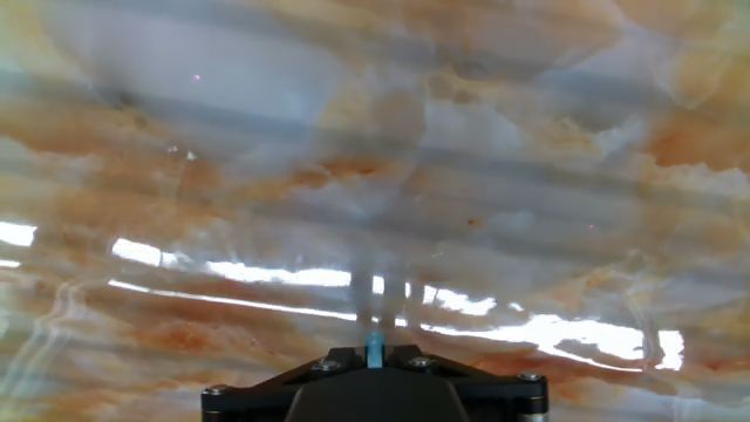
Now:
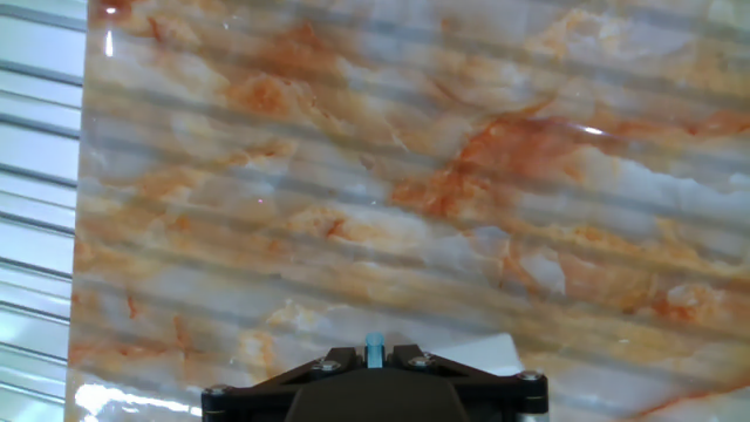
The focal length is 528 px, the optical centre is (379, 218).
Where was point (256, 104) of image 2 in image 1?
[176, 346]
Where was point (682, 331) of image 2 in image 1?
out of view
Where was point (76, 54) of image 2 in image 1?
out of view
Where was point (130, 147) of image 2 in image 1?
[26, 377]
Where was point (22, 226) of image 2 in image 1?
out of view
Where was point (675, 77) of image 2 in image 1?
[710, 328]
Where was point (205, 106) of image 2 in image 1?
[109, 347]
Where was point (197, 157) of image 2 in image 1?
[114, 385]
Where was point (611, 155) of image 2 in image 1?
[616, 384]
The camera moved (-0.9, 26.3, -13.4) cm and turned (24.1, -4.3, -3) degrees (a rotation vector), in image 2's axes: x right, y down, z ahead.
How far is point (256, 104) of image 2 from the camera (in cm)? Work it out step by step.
Same point in image 1: (176, 346)
Lens distortion: small
Without the rotation = (176, 346) rotated by (-24.1, 4.3, 3) degrees = (168, 604)
Parallax in y = 604 − 104 = 500 px
Pixels from centre = 604 − 218 = 386 px
Depth = (focal length × move down − pixels from centre × move ahead) / parallax = (528 × 26.3 − 386 × (-13.4)) / 500 = (13886.4 − (-5172.4)) / 500 = 19058.8 / 500 = 38.1 cm
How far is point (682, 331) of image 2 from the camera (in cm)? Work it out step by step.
Same point in image 1: out of view, so can't triangulate
Depth ≈ 39.2 cm
